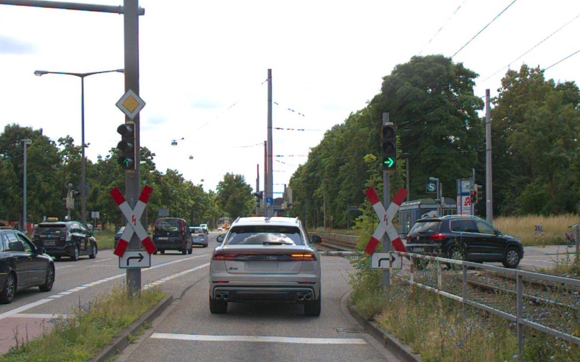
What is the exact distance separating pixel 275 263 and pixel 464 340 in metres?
6.14

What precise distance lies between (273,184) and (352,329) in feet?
125

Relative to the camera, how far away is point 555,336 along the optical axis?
649cm

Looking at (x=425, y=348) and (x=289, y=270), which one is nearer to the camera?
(x=425, y=348)

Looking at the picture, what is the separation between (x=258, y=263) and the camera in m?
13.4

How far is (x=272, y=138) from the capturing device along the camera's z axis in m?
50.6

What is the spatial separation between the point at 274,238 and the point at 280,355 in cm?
374

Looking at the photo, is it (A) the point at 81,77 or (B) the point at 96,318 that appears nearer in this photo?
(B) the point at 96,318

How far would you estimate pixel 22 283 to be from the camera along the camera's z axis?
1636cm

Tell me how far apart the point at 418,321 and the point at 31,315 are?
7.11 metres

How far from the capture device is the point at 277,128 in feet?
166

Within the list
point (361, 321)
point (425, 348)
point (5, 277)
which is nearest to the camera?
point (425, 348)

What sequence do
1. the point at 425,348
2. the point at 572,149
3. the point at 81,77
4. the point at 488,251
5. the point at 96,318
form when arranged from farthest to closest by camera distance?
the point at 572,149, the point at 81,77, the point at 488,251, the point at 96,318, the point at 425,348

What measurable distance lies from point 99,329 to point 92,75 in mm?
39592

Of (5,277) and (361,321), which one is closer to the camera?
(361,321)

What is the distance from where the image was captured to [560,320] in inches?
267

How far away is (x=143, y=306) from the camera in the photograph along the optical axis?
14.0 metres

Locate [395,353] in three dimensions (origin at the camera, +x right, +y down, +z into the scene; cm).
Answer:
(136, 211, 1030)

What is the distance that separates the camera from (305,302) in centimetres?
1351

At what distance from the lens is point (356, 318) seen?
14.0 metres

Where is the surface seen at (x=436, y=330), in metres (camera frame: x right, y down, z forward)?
(1.76, 1.71, 9.59)

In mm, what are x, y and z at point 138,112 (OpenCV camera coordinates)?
(-2820, -1223, 14957)

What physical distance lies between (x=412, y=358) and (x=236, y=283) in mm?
4647
